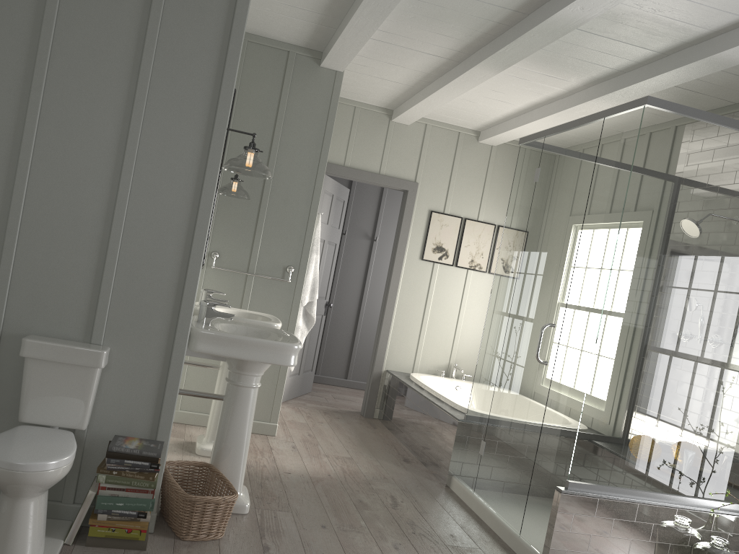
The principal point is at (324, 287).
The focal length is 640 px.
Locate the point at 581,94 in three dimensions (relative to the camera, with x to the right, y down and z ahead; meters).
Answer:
(1.73, -1.30, 4.31)

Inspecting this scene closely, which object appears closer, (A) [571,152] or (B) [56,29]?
(B) [56,29]

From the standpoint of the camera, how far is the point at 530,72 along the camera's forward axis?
416cm

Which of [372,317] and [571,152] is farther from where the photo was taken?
[372,317]

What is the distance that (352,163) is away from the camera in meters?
5.69

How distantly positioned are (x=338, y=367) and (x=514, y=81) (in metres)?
3.79

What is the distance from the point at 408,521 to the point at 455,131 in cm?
367

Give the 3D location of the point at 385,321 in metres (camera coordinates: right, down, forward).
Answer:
(0.55, 0.31, 5.82)

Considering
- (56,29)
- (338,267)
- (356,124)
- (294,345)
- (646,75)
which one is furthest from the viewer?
(338,267)

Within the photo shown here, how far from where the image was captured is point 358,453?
464 centimetres

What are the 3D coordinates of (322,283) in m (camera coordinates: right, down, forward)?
(-0.03, -0.04, 6.20)

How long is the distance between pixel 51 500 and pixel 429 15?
123 inches

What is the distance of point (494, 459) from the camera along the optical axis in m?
3.78

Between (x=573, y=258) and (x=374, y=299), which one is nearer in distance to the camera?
(x=573, y=258)

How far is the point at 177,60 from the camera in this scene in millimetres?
2685

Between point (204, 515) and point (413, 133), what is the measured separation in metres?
4.06

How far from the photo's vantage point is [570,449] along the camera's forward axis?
3087 mm

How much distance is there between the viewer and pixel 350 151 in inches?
223

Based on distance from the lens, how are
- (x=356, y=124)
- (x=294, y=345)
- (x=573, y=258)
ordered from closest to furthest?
(x=294, y=345), (x=573, y=258), (x=356, y=124)

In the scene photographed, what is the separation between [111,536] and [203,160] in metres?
1.59

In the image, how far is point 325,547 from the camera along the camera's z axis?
117 inches

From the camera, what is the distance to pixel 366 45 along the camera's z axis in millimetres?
4221

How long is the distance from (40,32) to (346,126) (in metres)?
3.38
